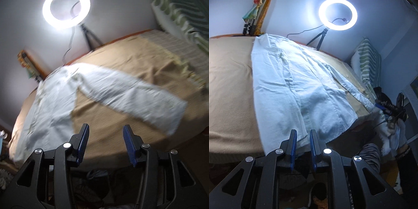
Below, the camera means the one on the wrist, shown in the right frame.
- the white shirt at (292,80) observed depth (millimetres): 301
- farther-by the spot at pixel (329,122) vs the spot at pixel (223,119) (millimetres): 138
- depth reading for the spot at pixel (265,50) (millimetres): 314
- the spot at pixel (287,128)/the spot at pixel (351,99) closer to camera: spot at pixel (287,128)
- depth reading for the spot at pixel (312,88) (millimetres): 316
